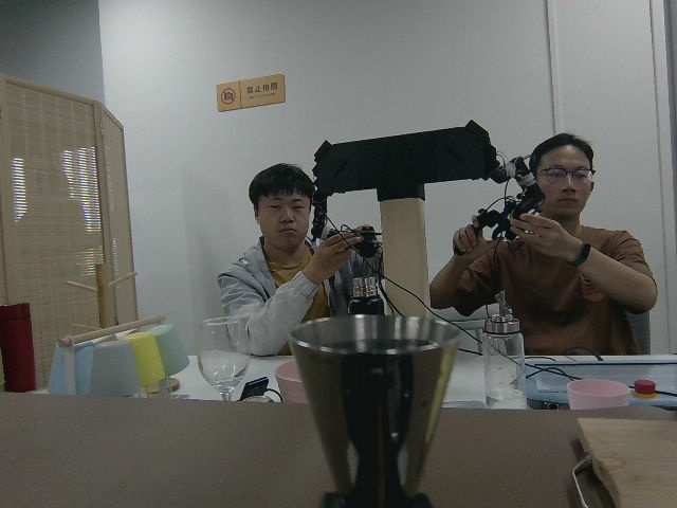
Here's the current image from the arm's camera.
(1) What's the depth of the spot at pixel (598, 125) in this frame?
(a) 2.19 m (b) 1.46 m
Solution: a
(2) Okay, the spot at pixel (282, 361) versus the spot at pixel (373, 491): which one's closer to the camera?
(a) the spot at pixel (373, 491) (b) the spot at pixel (282, 361)
Solution: a
(3) Give me the range from the camera to the spot at pixel (268, 181).
(a) 0.32 m (b) 0.68 m (c) 3.03 m (d) 1.43 m
Solution: d
(4) What's the depth to the spot at pixel (117, 97)?
(a) 12.46 m (b) 5.95 m (c) 2.84 m
Solution: c
(5) Give the depth of the spot at pixel (491, 347) relative to the camera.
(a) 0.74 m (b) 1.11 m
Solution: a
(6) The spot at pixel (397, 58) — depth?
(a) 0.75 m (b) 4.34 m (c) 2.42 m (d) 1.35 m
Solution: c
(7) Roughly how far is the spot at pixel (598, 125) from the spot at pixel (397, 58) in the actual scene?
(a) 0.98 m (b) 1.59 m
Solution: a
(8) How far does the spot at pixel (373, 491) sit from the spot at pixel (268, 181)?
(a) 1.36 m (b) 6.19 m (c) 2.90 m
Solution: a
